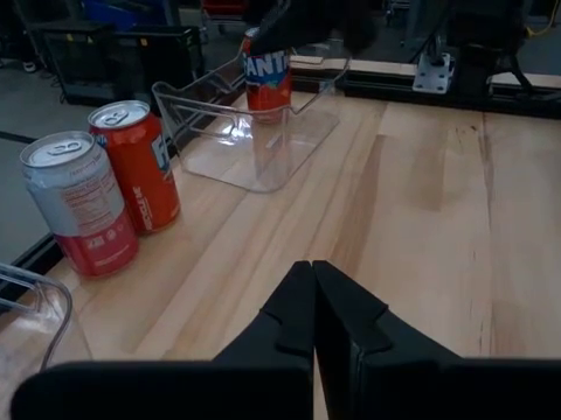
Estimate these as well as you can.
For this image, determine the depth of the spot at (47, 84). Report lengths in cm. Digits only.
303.4

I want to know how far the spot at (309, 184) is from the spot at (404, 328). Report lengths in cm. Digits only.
38.7

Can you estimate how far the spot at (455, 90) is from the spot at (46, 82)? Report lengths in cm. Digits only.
345.0

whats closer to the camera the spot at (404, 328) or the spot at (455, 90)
spot at (404, 328)

